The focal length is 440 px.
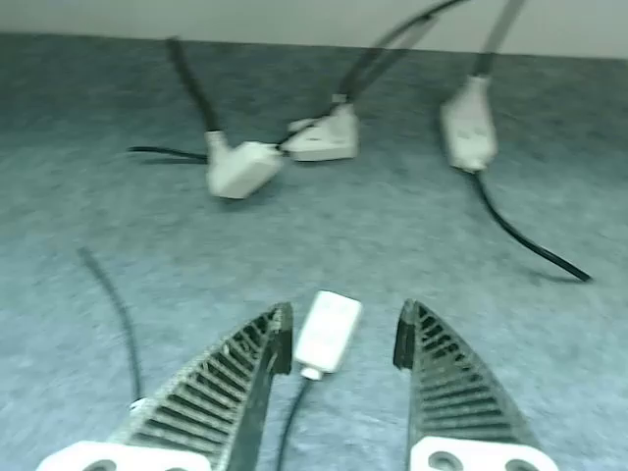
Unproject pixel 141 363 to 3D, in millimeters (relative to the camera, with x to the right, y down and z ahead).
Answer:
(-136, 96, 334)

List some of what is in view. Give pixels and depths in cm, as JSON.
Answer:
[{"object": "white outlet socket", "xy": [330, 333], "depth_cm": 30.0}, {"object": "angled plug", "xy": [240, 168], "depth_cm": 34.1}, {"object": "white block", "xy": [324, 142], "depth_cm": 35.4}]

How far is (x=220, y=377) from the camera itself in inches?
3.87

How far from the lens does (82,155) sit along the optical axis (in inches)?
16.03

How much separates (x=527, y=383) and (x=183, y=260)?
26.6cm

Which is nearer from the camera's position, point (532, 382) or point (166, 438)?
point (166, 438)

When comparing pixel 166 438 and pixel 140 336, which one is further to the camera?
pixel 140 336

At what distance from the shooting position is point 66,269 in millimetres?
370

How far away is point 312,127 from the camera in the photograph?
36.2 cm

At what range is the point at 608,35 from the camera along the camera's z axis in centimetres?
35.3

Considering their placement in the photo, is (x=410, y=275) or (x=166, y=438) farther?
(x=410, y=275)

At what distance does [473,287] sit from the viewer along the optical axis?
0.32 meters

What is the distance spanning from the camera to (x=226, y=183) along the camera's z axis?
1.138ft

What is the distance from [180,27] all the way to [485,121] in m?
0.30

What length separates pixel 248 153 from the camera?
33.7cm

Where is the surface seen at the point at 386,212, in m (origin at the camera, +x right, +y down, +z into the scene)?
(0.049, -0.018, 0.345)

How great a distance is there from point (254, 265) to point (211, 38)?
240 millimetres

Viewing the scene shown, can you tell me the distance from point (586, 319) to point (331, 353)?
17.4 centimetres
